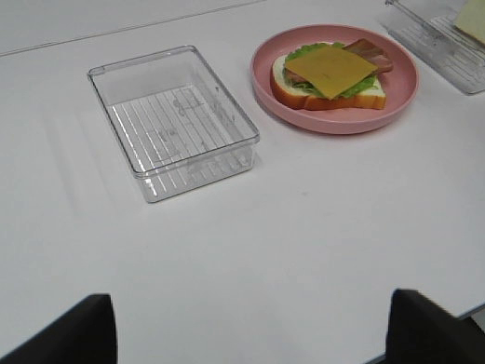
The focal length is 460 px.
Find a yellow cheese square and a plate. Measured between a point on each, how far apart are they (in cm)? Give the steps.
Yellow cheese square: pixel (331, 69), depth ≈ 56.4 cm
Plate: pixel (399, 83), depth ≈ 58.6 cm
Offset in the image plane ≈ 9.1 cm
Depth offset = 58.6 - 56.4 = 2.2 cm
Straight-line distance = √(offset in the image plane² + depth offset²) = √(9.1² + 2.2²) = 9.4 cm
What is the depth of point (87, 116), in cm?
55.6
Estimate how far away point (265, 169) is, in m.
0.504
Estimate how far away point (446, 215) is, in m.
0.466
